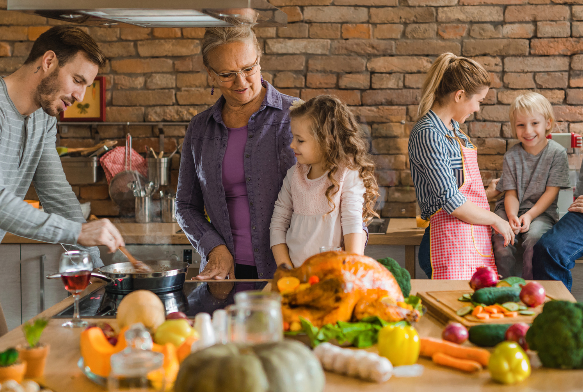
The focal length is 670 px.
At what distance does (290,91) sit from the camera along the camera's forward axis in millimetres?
3530

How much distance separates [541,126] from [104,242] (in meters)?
2.18

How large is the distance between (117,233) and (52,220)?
0.17 m

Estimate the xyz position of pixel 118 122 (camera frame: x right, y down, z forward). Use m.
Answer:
(-0.93, -0.40, 3.60)

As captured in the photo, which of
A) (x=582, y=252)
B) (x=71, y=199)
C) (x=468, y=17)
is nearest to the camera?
(x=71, y=199)

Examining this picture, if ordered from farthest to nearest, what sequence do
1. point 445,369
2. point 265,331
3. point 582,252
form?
point 582,252, point 445,369, point 265,331

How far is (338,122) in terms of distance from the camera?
2.19 metres

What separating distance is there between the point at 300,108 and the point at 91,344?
1.23 meters

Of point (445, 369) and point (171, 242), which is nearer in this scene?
point (445, 369)

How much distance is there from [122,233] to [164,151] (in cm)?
66

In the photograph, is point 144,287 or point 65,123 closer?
point 144,287

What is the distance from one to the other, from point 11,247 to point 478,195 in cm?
208

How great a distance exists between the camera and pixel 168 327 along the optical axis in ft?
4.09

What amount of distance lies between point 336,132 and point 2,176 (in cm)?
101

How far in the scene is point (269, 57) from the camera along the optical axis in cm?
352

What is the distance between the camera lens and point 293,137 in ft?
7.39

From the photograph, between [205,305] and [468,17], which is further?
[468,17]

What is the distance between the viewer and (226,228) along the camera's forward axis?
2.33m

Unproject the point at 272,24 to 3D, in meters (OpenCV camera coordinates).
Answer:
(-0.06, -0.58, 2.24)

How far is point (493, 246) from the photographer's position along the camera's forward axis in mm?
2941

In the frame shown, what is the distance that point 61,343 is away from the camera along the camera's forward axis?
1.44 metres

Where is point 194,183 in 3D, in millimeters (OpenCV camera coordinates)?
(-351, -44, 2432)

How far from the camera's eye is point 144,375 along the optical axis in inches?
39.6
